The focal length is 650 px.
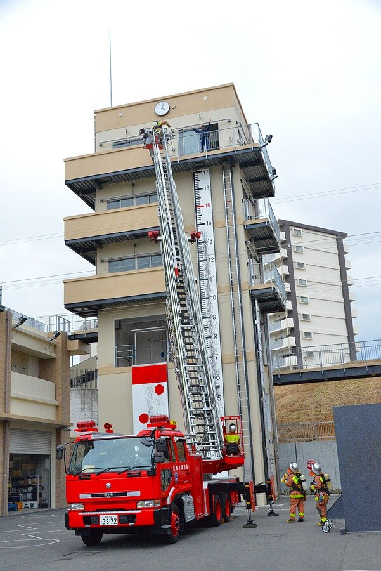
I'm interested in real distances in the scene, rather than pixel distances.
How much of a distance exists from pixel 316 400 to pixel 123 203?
28.0 m

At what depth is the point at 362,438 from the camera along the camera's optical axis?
14.7 m

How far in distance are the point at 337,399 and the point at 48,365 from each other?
27.3 m

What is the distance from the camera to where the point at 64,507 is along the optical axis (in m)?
34.1

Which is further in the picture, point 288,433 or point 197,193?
point 288,433

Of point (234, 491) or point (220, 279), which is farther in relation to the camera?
point (220, 279)

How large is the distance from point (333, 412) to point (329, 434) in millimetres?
22269

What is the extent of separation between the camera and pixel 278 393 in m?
59.9

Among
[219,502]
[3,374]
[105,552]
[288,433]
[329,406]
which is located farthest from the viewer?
[329,406]

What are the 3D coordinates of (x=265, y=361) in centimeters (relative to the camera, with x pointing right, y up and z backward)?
(378, -383, -3291)

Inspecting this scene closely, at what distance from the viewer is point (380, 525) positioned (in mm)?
14320

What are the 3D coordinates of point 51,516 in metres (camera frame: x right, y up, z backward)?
(-5.82, -9.64, -27.17)

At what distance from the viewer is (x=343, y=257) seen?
252ft

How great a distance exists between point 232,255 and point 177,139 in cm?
700

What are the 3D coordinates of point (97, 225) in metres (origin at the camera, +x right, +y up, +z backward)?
(-4.63, 3.00, -32.59)

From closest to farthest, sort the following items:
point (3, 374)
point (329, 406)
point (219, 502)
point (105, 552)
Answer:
point (105, 552) → point (219, 502) → point (3, 374) → point (329, 406)

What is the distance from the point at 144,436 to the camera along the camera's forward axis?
14.4m

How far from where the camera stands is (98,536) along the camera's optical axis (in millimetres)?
15156

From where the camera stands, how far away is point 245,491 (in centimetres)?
1822

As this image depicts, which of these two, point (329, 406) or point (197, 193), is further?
point (329, 406)

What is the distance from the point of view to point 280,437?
126ft

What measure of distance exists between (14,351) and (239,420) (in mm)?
15602

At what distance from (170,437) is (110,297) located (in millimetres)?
16730
